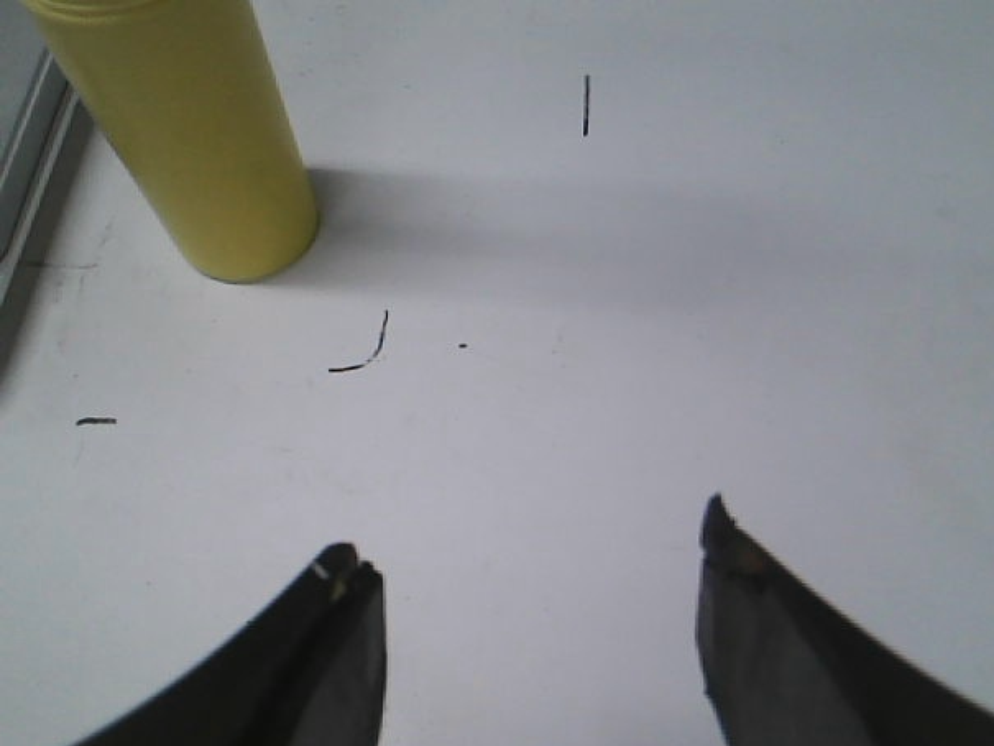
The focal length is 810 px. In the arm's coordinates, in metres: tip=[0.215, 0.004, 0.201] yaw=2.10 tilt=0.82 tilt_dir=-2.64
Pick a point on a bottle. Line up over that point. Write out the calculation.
Bottle: pixel (173, 74)
Spot straight below the gripper: (523, 707)
Gap right in the picture ≈ -0.107 m
Gap up in the picture ≈ 0.172 m
Picture right, in the arm's axes = (cos(yaw), sin(yaw)) = (cos(2.10), sin(2.10)) = (-0.505, 0.863)
Picture up, in the arm's axes = (-sin(yaw), cos(yaw)) = (-0.863, -0.505)
Move = gap right · picture right + gap up · picture up = -0.107 · (-0.505, 0.863) + 0.172 · (-0.863, -0.505) = (-0.094, -0.179) m
New position = tip + move = (0.215, 0.004) + (-0.094, -0.179) = (0.121, -0.175) m
Length of the move = √((-0.094)² + (-0.179)²) = 0.202 m
Lined up to begin with (within 0.02 m)? 0.202 ≥ 0.02, so no
